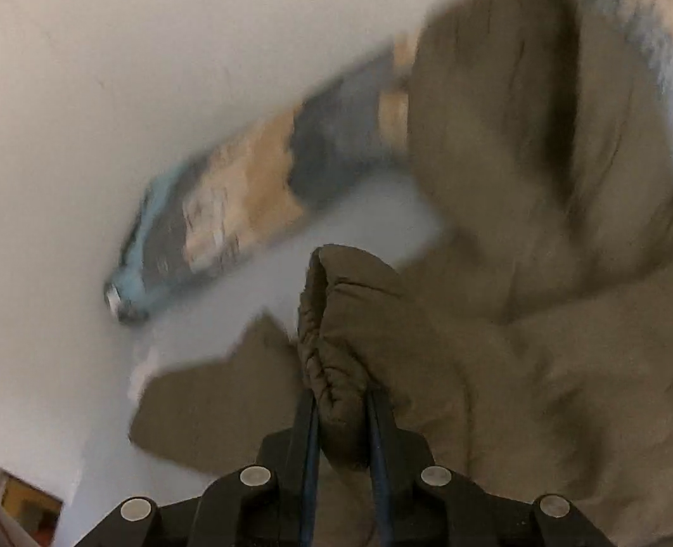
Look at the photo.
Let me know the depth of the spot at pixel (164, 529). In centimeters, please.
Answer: 5.8
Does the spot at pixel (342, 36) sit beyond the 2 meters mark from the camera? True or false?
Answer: false
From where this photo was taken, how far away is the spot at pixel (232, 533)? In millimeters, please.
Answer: 55
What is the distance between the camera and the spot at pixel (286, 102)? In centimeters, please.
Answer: 103.3
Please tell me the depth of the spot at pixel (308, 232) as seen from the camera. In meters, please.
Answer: 0.609
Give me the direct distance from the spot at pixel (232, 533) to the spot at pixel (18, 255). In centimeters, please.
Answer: 106.6
